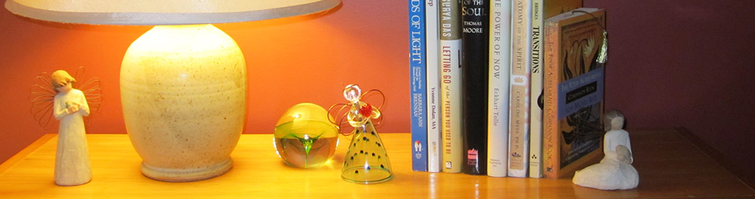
Question: Judging by the image, how wide do you think the seated figurine at (611, 160) is? Use m. Reply in plain English.
Answer: From the image, the width of the seated figurine at (611, 160) is estimated at 0.07 meters.

Question: how wide would u say the angel figurine at (68, 124) is
Use m. Reply in plain English.
Answer: The physical width of the angel figurine at (68, 124) comes out to 0.07 meters.

Question: From the image, estimate how long the book spine at (550, 101) really is. Use m. Reply in plain English.
Answer: In the real world, the longest dimension of the book spine at (550, 101) is about 0.17 meters.

Question: Figure out the length of the angel figurine at (68, 124). Use m. Reply in plain English.
Answer: The estimated length of the angel figurine at (68, 124) is 0.13 meters.

